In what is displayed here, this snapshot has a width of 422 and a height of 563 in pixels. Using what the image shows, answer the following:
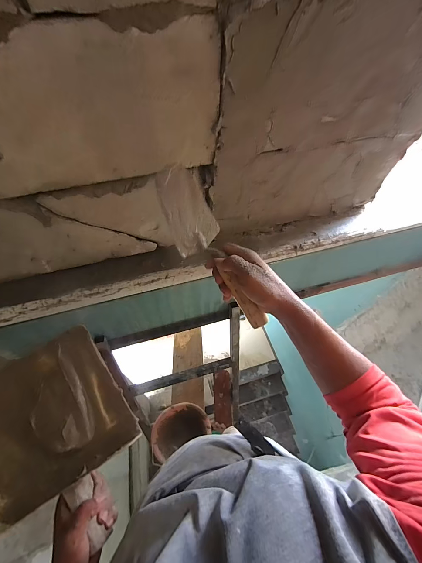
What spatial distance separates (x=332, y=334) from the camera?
37.7 centimetres

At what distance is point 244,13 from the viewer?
1.014ft

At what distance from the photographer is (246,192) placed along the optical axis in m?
0.548

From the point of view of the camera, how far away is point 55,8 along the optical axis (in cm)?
26.0

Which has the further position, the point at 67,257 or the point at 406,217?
the point at 406,217

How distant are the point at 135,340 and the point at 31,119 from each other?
83.4 centimetres

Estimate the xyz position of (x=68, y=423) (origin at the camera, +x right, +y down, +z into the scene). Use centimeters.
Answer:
(-23.0, 23.0, 41.6)

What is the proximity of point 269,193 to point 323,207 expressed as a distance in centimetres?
19.0

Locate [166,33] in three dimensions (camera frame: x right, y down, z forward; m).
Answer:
(-0.052, -0.293, 0.305)

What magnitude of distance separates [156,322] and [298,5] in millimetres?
907

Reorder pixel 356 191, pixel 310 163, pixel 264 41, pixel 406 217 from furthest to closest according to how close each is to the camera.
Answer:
1. pixel 406 217
2. pixel 356 191
3. pixel 310 163
4. pixel 264 41

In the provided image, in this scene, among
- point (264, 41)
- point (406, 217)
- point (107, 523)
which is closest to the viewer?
point (264, 41)

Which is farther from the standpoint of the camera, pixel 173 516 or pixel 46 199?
pixel 46 199

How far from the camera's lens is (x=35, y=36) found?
0.900ft

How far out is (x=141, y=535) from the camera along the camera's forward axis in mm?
299

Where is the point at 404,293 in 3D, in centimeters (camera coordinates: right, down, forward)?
(119.7, 7.1, 158.9)

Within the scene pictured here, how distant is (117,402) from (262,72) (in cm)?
56.1

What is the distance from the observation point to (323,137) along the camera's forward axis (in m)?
0.487

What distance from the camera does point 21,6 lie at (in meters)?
0.255

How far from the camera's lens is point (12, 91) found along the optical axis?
304 mm

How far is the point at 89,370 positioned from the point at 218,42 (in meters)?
0.521

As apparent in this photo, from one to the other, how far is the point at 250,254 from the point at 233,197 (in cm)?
21.3
